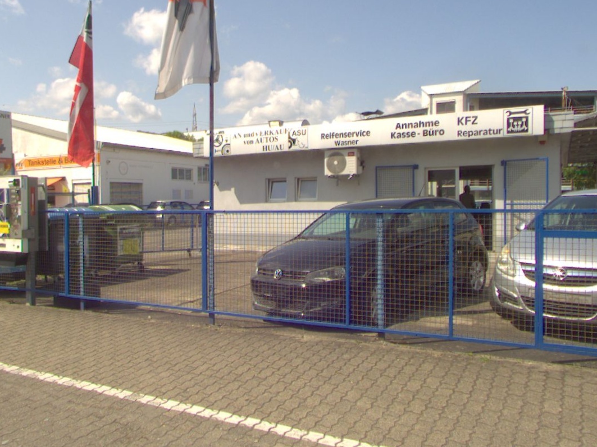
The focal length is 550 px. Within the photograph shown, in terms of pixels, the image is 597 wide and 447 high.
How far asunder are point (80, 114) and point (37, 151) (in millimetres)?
21232

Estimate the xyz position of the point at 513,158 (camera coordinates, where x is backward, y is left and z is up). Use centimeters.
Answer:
(-1374, -500, 149)

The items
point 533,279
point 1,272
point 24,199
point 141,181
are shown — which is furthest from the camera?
point 141,181

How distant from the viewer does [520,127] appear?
1298 cm

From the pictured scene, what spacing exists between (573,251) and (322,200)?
1108cm

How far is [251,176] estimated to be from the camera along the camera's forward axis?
54.6 ft

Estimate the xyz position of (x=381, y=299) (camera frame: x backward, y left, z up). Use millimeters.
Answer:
(-5423, -775, -700)

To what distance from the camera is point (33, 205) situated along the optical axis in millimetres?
7433

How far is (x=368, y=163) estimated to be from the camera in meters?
15.2

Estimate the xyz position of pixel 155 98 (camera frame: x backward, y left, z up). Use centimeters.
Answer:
(-575, 153, 129)

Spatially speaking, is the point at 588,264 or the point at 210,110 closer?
the point at 588,264

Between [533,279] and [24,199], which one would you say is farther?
[24,199]

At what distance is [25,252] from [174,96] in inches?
122

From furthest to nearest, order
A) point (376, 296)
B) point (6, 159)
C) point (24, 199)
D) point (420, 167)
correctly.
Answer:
point (420, 167) → point (6, 159) → point (24, 199) → point (376, 296)

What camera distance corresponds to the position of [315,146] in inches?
590

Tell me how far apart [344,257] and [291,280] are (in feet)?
2.03

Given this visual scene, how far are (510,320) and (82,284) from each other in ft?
17.4

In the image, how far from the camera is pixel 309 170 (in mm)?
15840

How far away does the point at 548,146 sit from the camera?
13.4 m

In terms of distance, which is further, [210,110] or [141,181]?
[141,181]

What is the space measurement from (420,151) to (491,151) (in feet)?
5.45

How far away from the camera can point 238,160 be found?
55.1ft

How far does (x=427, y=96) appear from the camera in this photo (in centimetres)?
7788
